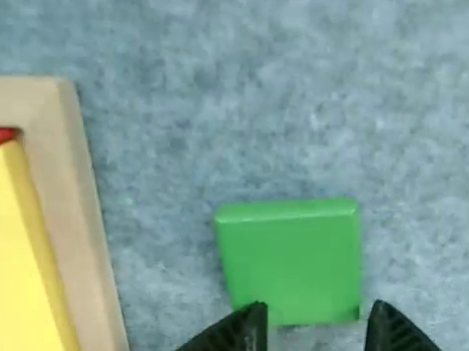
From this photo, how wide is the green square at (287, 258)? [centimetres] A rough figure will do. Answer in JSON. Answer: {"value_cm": 4}
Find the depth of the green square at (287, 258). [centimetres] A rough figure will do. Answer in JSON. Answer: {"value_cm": 11}
